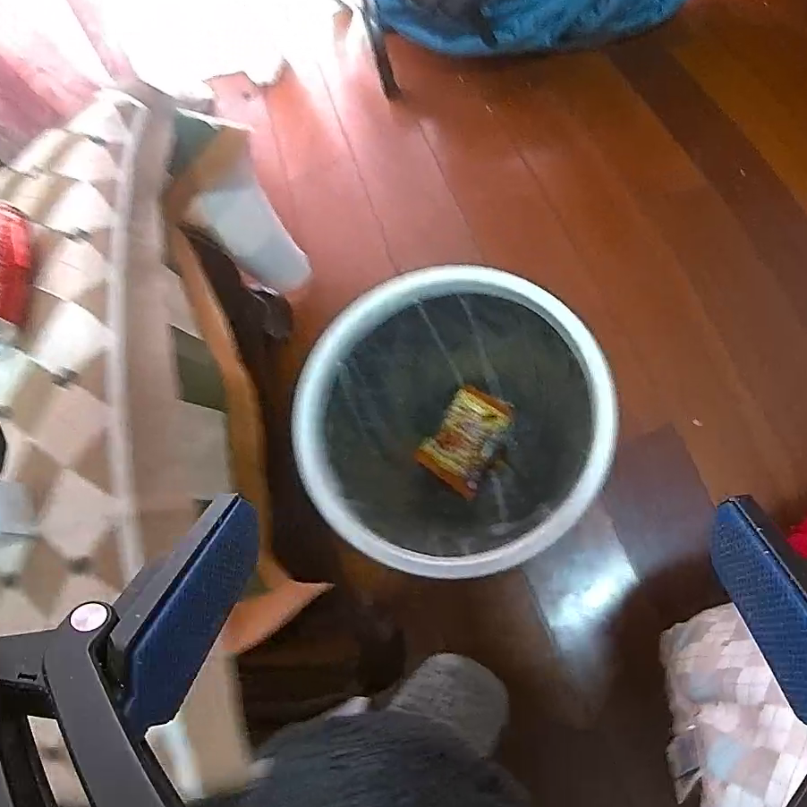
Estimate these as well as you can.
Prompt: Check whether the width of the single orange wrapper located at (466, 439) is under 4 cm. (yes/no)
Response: no

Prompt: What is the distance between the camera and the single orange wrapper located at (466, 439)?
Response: 24.6 in

